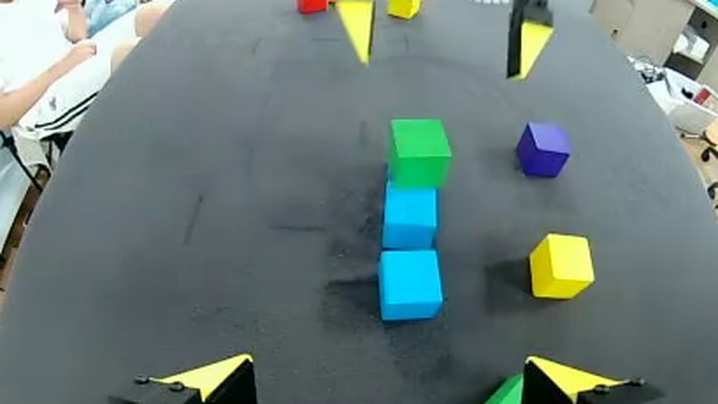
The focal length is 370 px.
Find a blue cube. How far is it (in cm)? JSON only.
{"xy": [408, 276], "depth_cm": 19.4}
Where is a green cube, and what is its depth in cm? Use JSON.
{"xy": [418, 141], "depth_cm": 20.5}
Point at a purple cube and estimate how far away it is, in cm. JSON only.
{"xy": [543, 144], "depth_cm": 25.6}
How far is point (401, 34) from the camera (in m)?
0.375
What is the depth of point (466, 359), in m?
0.201
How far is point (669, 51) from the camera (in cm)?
142.0
